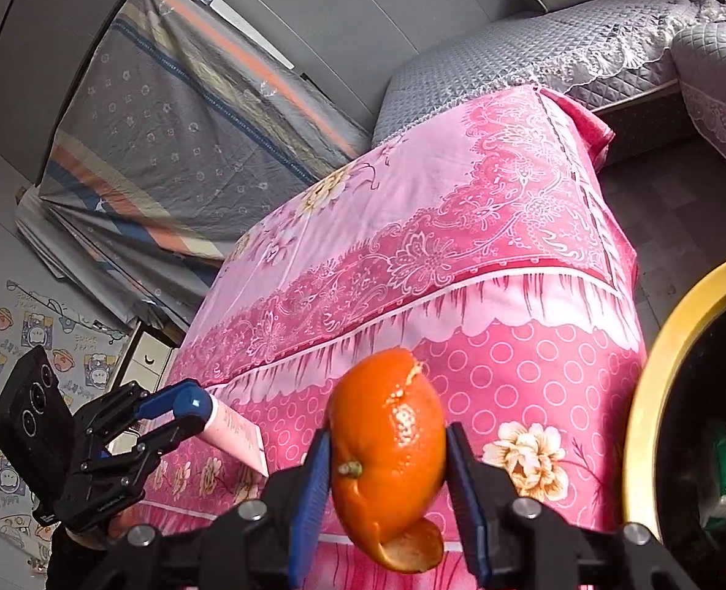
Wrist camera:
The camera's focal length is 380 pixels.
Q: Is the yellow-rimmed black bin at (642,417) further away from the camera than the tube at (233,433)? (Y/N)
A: N
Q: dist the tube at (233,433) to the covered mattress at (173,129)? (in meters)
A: 1.642 m
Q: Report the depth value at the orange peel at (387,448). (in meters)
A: 0.099 m
